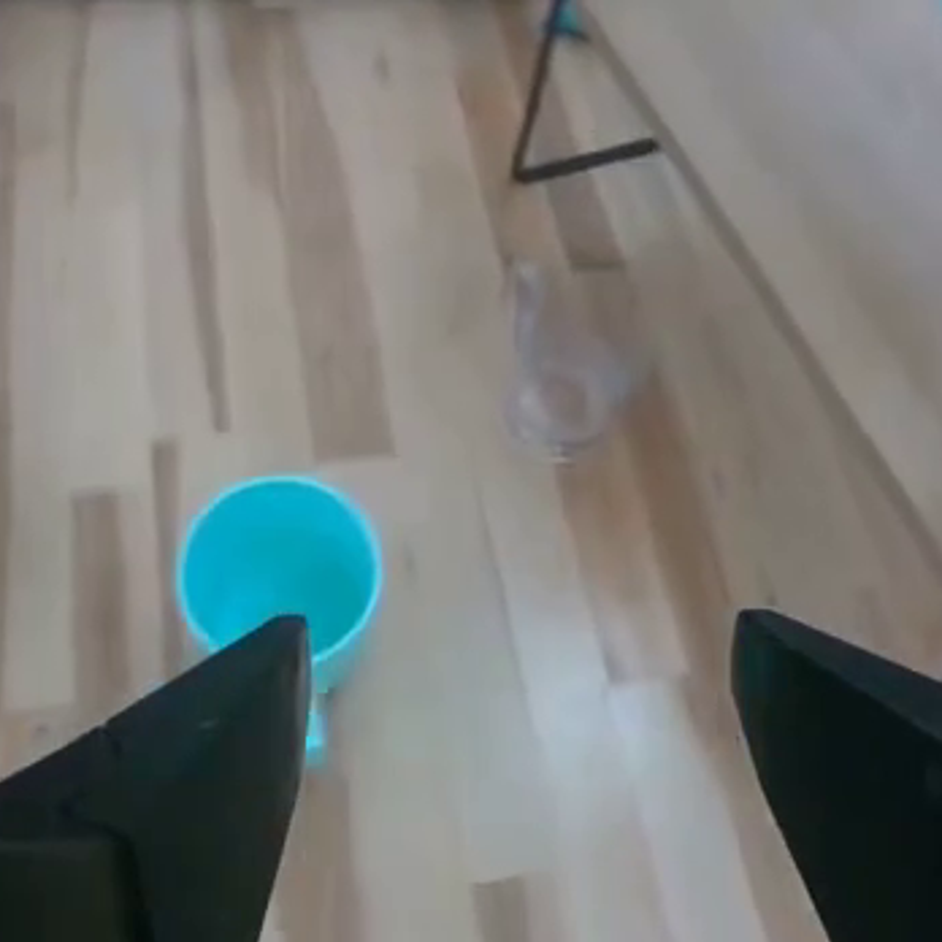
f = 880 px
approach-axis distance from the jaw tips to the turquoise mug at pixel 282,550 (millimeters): 282
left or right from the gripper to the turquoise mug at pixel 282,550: left
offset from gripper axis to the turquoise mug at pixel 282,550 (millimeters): left: 85 / down: 117
